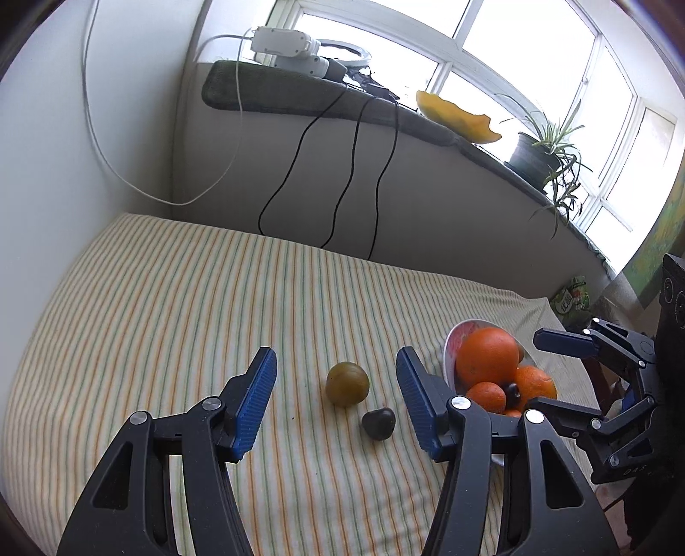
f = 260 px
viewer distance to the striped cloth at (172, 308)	19.4 cm
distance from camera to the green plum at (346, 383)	17.9 cm
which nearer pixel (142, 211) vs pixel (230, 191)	pixel (142, 211)
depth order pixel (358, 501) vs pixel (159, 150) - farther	pixel (159, 150)
